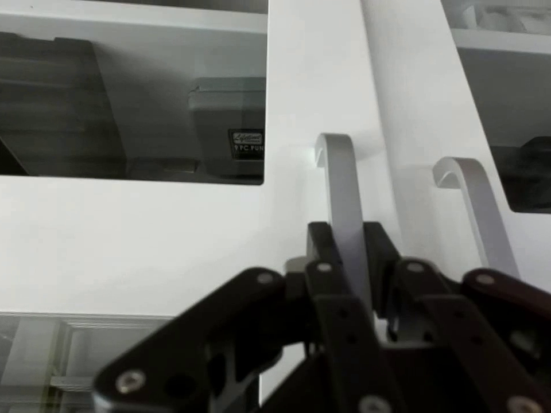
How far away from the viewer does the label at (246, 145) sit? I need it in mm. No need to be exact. approx. 443 mm
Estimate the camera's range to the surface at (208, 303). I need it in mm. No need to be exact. approx. 107 mm
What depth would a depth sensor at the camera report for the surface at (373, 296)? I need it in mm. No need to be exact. approx. 146 mm
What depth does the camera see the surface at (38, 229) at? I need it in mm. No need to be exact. approx. 194 mm
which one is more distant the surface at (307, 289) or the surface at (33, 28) the surface at (33, 28)
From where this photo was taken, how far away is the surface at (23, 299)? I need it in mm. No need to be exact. approx. 177 mm
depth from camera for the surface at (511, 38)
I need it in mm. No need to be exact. approx. 387 mm
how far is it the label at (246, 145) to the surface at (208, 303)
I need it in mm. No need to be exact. approx. 348 mm
